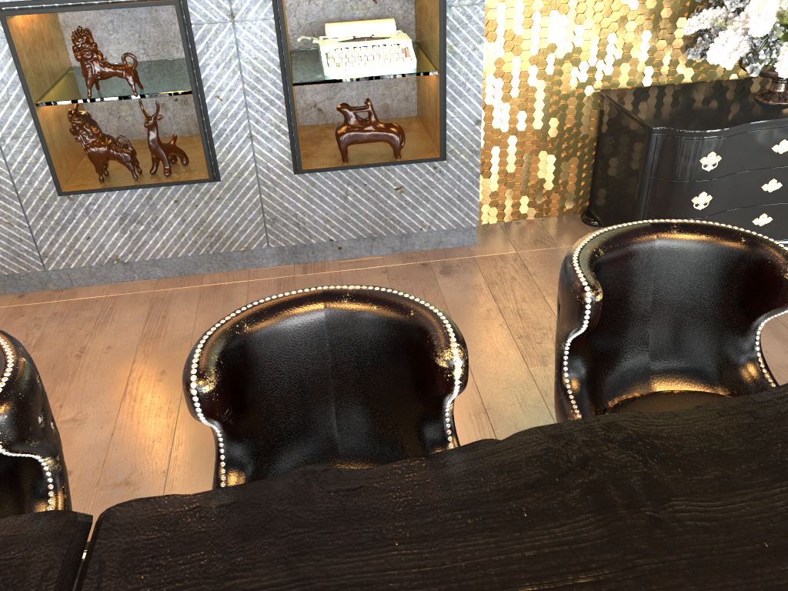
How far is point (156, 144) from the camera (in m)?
3.173
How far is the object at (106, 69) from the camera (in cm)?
294.5
